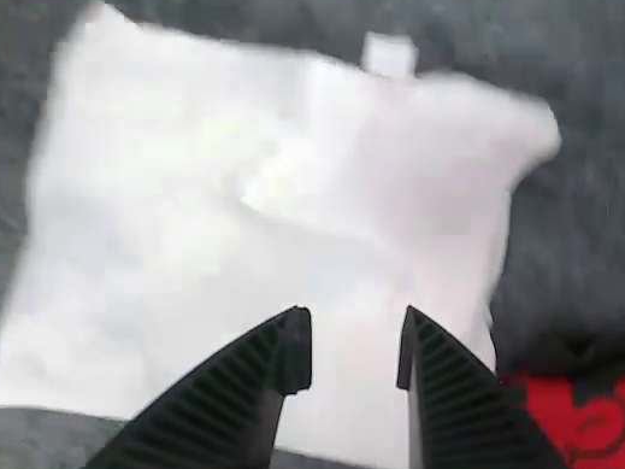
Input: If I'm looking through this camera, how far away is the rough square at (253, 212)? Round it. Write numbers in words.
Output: twenty centimetres
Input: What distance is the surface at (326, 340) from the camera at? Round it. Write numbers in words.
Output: twenty-two centimetres
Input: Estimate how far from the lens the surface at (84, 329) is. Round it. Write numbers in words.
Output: twenty-one centimetres
